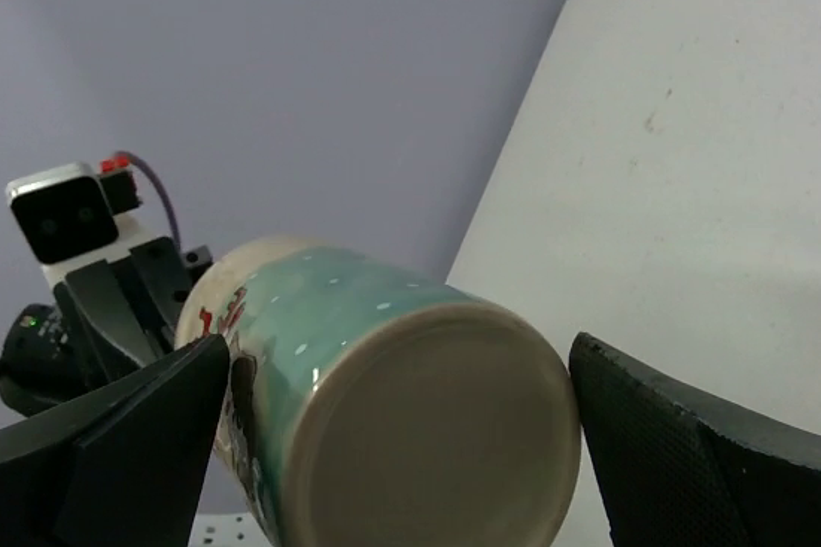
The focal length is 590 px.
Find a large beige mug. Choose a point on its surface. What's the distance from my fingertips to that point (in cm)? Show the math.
Where the fingertips would meet: pixel (395, 334), depth ≈ 14.9 cm
Large beige mug: pixel (400, 434), depth ≈ 11.3 cm
Forward = object depth - fingertip depth = 11.3 - 14.9 = -3.6 cm
Right of the fingertips ≈ 0.1 cm
Down from the fingertips ≈ 1.5 cm
Total distance = sqrt(forward^2 + right^2 + down^2) = sqrt((-3.6)^2 + 0.1^2 + 1.5^2) = 3.9 cm
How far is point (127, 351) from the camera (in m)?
0.236
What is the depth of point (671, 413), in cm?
9.1
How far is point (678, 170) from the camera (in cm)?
49.4
